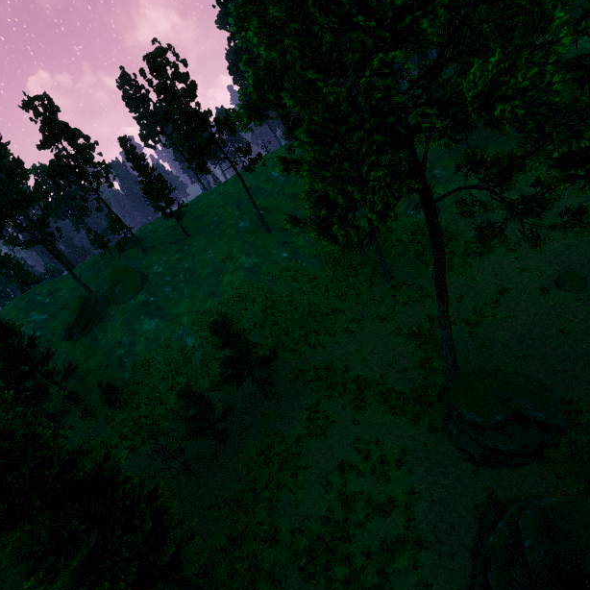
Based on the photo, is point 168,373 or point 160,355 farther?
point 160,355

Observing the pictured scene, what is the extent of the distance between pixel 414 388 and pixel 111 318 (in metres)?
39.4

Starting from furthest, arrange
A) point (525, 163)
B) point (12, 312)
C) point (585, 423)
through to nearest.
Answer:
point (12, 312) → point (585, 423) → point (525, 163)

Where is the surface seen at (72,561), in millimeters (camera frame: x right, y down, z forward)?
(-7736, 9279, 10807)

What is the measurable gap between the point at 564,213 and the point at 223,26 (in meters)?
94.6

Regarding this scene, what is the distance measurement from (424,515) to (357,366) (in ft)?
36.8

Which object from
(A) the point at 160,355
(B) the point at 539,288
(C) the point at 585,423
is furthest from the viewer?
(A) the point at 160,355

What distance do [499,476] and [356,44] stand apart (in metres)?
19.8

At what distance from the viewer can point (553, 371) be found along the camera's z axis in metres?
18.5

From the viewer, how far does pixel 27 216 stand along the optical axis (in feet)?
189

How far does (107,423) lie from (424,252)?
118 ft

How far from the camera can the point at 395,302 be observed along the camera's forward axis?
28474mm

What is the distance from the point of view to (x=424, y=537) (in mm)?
15030

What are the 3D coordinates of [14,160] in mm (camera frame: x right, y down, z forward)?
(-50918, -24398, 56603)

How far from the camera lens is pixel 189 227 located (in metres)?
55.8

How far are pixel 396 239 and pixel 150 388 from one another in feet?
103

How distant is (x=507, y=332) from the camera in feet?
71.2

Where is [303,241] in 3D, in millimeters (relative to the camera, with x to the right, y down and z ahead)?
(1134, -7256, 41768)

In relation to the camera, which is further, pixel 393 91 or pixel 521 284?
pixel 521 284

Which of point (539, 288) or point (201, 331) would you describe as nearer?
point (539, 288)

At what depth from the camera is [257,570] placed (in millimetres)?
16625

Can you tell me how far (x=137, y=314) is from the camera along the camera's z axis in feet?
133

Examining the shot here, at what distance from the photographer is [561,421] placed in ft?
52.7
